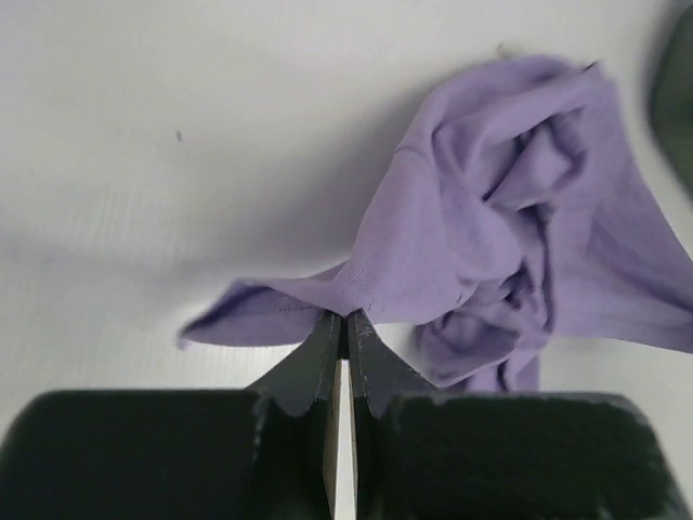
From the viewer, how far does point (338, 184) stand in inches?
11.97

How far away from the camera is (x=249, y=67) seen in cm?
27.7

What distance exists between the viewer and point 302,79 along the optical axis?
0.294 meters

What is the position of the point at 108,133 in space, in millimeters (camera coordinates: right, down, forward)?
(-131, -78, 240)

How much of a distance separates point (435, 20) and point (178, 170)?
24.8 cm

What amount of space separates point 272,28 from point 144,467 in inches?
12.24

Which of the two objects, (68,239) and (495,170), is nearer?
(68,239)

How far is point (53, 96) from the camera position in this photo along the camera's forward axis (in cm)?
22.8

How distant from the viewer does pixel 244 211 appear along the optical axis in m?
0.273

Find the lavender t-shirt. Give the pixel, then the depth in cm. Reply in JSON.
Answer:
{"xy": [475, 238], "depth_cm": 30.1}

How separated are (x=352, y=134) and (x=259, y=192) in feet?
0.278

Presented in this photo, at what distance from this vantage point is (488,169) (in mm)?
333

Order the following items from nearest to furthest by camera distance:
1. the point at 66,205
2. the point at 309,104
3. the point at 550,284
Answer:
the point at 66,205 < the point at 309,104 < the point at 550,284

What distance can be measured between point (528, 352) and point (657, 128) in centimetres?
36.1

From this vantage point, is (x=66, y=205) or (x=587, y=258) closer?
(x=66, y=205)

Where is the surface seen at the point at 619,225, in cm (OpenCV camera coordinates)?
(23.6, -3.9, 35.6)

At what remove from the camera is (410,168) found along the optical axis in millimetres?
236

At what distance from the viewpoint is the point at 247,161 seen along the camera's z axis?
27.5 cm
